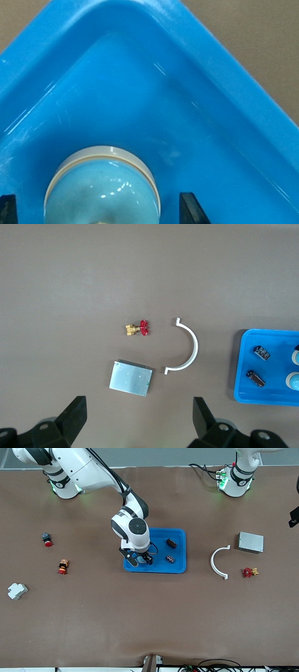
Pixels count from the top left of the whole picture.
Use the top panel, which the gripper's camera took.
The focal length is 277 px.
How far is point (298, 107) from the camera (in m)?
0.157
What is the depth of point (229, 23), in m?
0.151
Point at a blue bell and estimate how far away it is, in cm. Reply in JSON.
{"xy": [101, 214], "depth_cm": 11.9}
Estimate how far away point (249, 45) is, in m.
0.153
